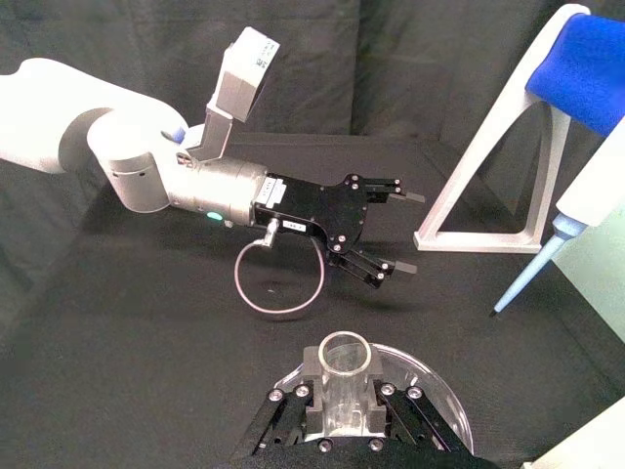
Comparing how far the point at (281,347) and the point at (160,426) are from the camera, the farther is the point at (281,347).
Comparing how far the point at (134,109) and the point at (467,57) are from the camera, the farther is the point at (467,57).
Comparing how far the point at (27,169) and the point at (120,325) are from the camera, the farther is the point at (27,169).
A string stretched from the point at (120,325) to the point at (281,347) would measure 6 in.
